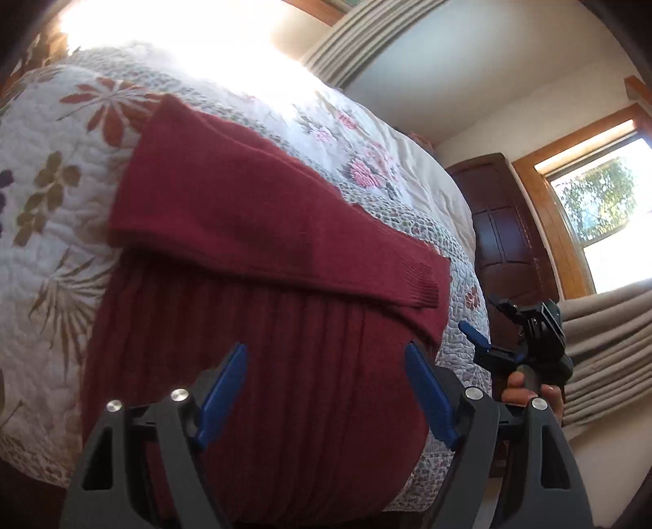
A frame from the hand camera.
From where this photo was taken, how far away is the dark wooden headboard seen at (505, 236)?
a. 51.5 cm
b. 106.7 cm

b. 106.7 cm

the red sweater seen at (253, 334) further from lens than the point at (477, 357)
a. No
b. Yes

a. No

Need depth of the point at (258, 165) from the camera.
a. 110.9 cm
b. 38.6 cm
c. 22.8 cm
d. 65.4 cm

c. 22.8 cm

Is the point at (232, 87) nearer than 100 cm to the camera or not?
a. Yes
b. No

a. Yes

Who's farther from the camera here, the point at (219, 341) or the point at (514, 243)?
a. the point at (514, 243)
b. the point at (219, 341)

a. the point at (514, 243)

